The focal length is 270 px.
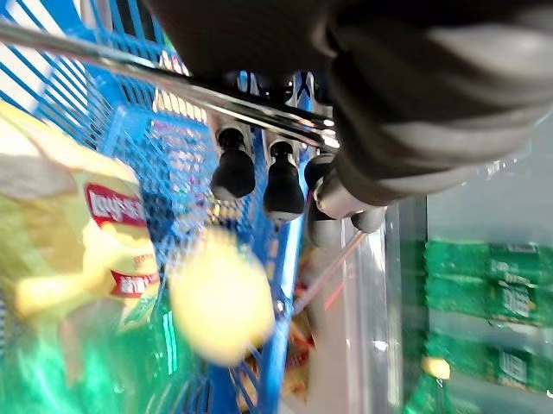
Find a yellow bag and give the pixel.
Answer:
(95, 234)

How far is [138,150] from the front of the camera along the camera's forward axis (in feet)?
1.177

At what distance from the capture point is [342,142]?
0.073 metres

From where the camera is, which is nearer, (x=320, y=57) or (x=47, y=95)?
(x=320, y=57)

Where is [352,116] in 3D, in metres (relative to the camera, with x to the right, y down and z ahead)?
(0.016, -0.024, 0.062)

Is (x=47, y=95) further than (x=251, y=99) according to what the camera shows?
Yes

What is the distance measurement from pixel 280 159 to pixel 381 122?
0.083 m

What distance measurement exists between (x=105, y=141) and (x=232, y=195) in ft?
1.052

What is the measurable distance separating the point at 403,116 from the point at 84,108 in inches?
14.62

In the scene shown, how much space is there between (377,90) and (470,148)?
23mm

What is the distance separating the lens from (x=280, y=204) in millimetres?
115

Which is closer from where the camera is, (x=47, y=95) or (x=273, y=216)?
(x=273, y=216)

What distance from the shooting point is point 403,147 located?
0.058m

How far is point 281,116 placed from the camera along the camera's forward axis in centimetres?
10.3

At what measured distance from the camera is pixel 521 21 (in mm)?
38

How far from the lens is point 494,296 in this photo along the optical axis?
417 mm

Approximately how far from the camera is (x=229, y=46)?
72 mm

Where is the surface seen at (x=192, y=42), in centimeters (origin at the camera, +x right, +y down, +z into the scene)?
(-2.4, -4.9, 7.3)
